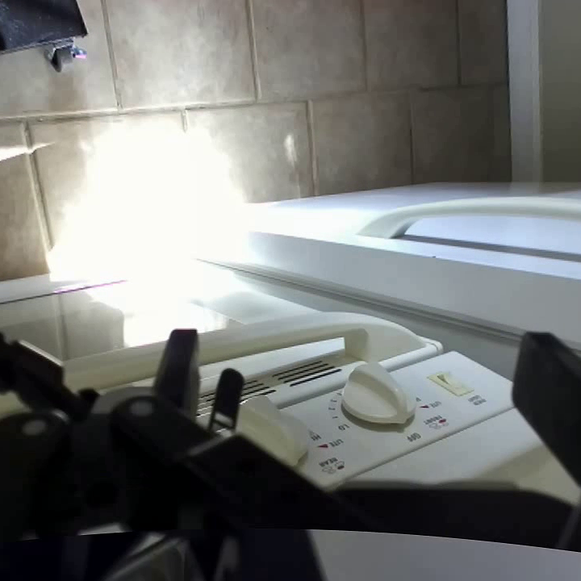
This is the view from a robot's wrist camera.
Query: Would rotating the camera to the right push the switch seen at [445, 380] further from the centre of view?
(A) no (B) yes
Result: (A)
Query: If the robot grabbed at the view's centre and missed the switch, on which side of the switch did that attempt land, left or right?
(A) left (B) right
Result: (A)
